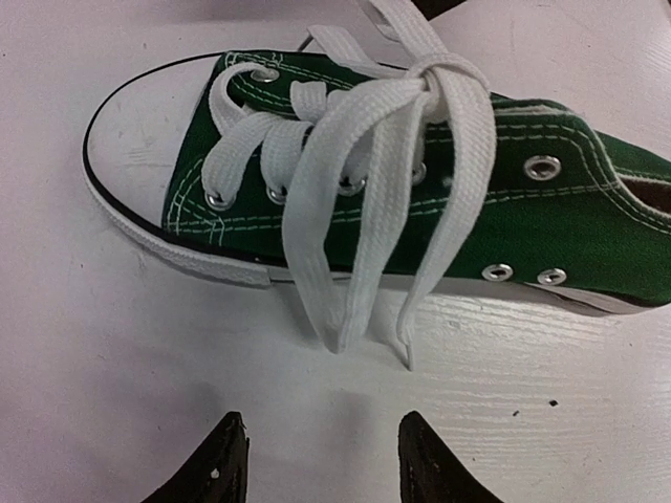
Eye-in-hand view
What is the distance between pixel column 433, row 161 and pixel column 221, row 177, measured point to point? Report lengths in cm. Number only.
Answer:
5.5
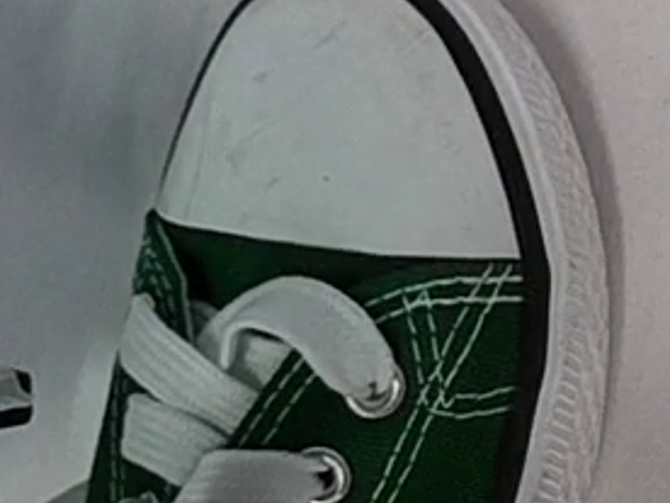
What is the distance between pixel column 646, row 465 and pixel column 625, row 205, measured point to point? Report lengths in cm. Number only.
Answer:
4.6
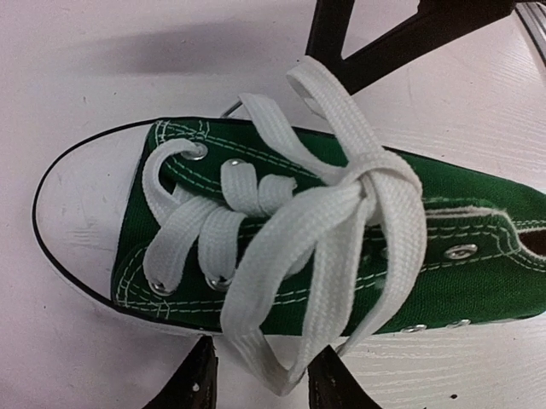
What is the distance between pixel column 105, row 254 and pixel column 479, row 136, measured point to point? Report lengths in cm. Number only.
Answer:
20.1
